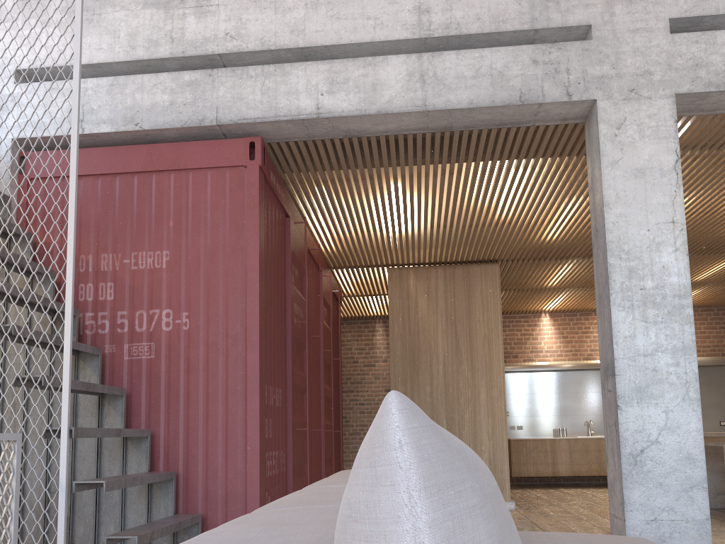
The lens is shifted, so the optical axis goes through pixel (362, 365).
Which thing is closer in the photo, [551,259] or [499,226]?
[499,226]

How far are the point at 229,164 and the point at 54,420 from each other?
2.25m

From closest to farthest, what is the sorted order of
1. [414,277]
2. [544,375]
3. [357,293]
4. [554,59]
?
[554,59]
[414,277]
[357,293]
[544,375]

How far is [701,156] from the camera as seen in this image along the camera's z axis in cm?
533

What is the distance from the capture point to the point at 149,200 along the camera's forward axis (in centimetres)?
469

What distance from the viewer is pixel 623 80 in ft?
14.2

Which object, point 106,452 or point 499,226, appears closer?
point 106,452

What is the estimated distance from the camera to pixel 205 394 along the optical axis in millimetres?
4480

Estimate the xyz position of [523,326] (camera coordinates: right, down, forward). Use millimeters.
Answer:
(3122, -750, 12032)

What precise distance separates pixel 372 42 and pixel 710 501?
21.0 feet

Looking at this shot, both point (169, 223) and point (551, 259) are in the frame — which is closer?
point (169, 223)

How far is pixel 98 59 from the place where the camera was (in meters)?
4.72

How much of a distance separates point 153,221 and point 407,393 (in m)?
4.32

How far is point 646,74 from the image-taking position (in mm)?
4312

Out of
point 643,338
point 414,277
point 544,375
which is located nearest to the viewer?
point 643,338

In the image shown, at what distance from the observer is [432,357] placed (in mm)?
8143

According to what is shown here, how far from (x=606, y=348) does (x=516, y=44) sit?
92.3 inches

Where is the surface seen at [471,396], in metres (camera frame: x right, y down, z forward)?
(1.41, 0.40, 8.04)

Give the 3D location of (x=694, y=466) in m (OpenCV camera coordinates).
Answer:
(2.14, 0.65, 4.00)

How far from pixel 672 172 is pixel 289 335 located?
10.6 ft

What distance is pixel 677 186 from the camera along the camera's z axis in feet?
13.8

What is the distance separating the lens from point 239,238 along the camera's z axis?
458cm

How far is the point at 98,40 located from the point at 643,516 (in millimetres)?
5200
